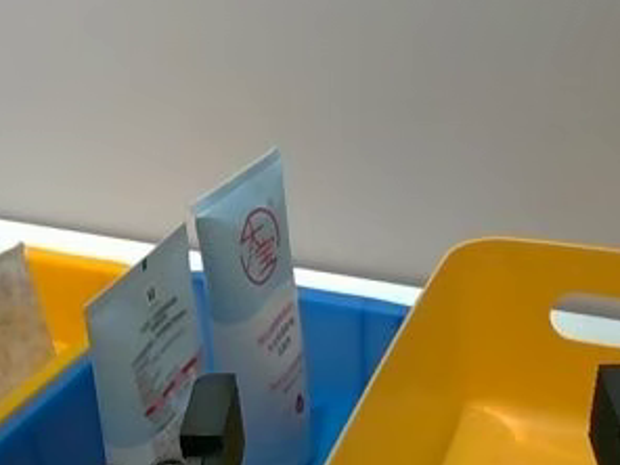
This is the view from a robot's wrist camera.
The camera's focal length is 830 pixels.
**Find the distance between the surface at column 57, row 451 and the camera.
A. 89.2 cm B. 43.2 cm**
B.

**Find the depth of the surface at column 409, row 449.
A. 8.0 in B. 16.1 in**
B.

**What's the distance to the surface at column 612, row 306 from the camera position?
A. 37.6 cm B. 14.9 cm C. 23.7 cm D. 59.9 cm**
D.

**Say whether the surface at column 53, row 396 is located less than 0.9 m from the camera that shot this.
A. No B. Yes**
B.

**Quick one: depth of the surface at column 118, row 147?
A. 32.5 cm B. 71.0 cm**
B.

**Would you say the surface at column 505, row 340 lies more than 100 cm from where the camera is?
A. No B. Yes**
A.

